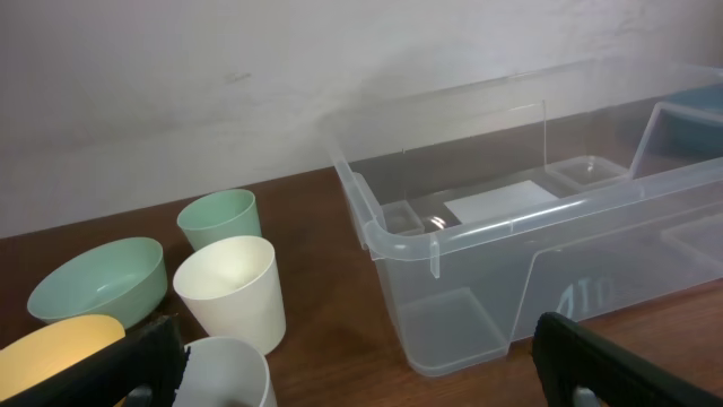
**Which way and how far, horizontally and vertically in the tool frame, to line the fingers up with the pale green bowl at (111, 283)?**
left by 288mm, down by 192mm

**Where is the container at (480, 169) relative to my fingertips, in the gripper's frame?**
right by 155mm, down by 98mm, forward by 382mm

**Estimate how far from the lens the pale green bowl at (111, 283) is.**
417mm

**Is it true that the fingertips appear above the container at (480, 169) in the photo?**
no

